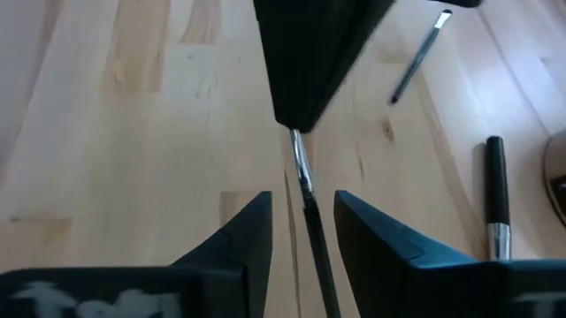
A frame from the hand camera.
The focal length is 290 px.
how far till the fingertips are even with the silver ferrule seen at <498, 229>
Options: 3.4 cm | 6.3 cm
6.3 cm

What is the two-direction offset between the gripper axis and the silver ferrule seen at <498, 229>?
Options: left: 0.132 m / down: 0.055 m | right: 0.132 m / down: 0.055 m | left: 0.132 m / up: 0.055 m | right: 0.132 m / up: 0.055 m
right: 0.132 m / down: 0.055 m

